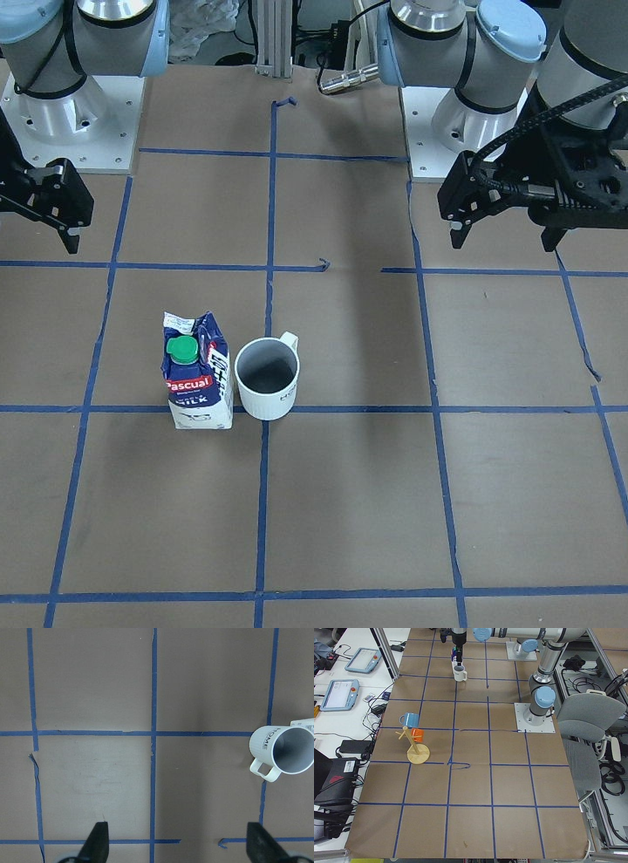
**Question:** From the wrist camera view, is the cup at (281, 750) on the gripper's left side?
**Answer:** No.

**Question:** How far away along the pointing direction is the cup at (281, 750) from the gripper fingertips? A rough figure will do. Use a full sentence.
**Answer:** Projected onto the approach axis, the distance from the fingertips to the cup at (281, 750) comes to 12in.

**Question:** End effector frame, image vertical: up or down toward the cup at (281, 750)? Use a full sentence.
**Answer:** To be aimed dead at the cup at (281, 750), I should move in my camera view up.

